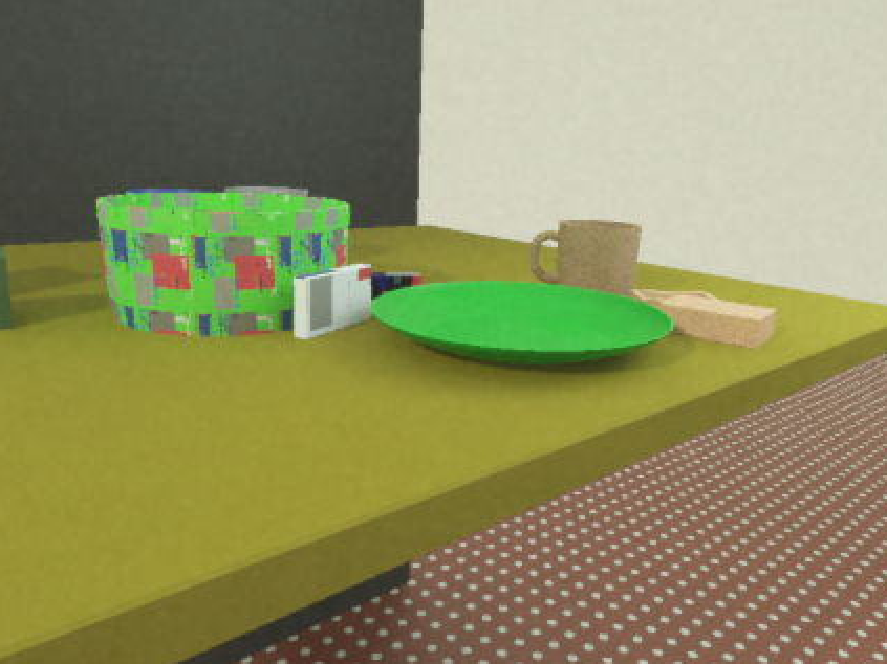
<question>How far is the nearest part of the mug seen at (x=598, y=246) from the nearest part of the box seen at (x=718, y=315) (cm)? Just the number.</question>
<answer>7.2</answer>
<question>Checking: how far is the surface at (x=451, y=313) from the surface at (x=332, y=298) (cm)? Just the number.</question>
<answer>10.9</answer>
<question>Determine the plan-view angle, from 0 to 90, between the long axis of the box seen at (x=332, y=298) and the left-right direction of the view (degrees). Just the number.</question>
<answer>60</answer>
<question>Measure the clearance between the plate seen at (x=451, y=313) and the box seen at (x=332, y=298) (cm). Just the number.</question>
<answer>1.5</answer>
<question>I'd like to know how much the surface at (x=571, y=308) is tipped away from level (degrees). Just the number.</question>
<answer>23</answer>
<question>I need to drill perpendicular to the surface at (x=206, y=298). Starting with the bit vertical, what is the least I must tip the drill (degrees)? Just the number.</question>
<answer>85</answer>
